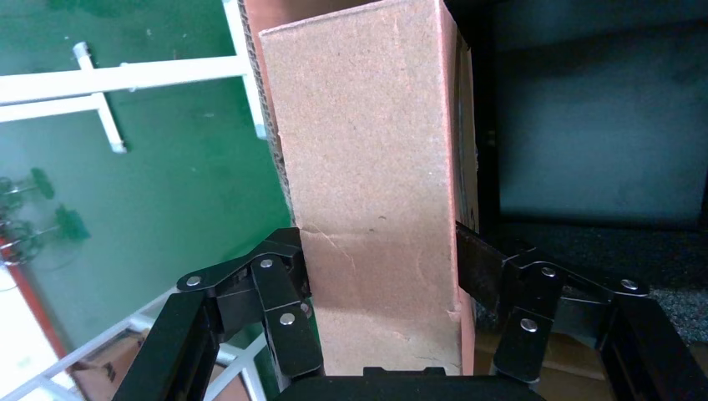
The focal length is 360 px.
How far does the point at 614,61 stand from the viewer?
1.001 feet

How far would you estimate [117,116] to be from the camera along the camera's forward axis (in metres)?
1.490

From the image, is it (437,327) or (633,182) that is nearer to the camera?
(437,327)

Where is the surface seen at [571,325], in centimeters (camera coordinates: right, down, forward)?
(6.5, 3.6, 10.8)

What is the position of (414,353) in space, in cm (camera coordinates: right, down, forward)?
(2.3, 5.8, 14.1)

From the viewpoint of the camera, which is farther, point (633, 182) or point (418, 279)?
point (633, 182)

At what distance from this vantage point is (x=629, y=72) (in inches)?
11.98

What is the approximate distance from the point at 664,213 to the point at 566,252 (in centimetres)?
10.1

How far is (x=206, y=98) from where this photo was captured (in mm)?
1192

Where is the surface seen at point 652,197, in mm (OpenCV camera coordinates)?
(273, -7, 330)

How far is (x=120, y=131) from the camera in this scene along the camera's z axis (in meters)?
1.531

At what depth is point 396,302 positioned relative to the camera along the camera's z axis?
135 millimetres

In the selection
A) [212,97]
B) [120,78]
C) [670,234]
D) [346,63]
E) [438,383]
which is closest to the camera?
[438,383]

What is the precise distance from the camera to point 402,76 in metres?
0.110

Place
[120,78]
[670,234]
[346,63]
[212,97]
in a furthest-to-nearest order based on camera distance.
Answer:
[212,97] > [120,78] > [670,234] > [346,63]

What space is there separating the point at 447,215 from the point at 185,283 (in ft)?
0.283

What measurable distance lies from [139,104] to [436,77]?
1576mm

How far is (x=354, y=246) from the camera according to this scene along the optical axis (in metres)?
0.132

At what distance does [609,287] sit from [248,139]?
1185 mm

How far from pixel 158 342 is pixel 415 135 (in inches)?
3.59

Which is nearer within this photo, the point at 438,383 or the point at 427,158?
the point at 438,383

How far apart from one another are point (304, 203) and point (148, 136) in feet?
5.172

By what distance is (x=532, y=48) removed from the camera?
1.062ft
